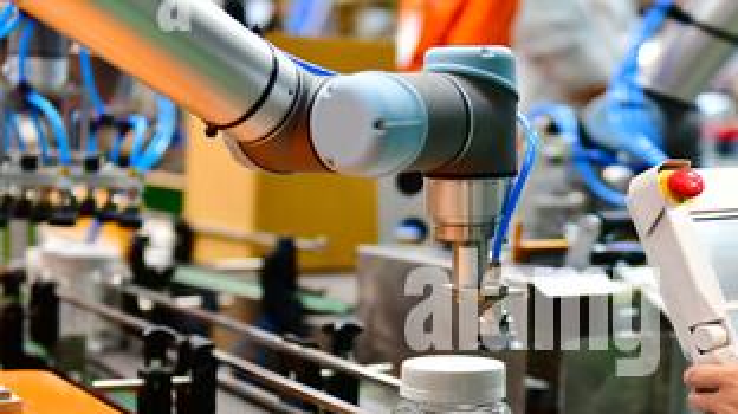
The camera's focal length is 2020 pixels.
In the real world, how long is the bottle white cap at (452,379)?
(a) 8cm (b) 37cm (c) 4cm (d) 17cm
(a) 8cm
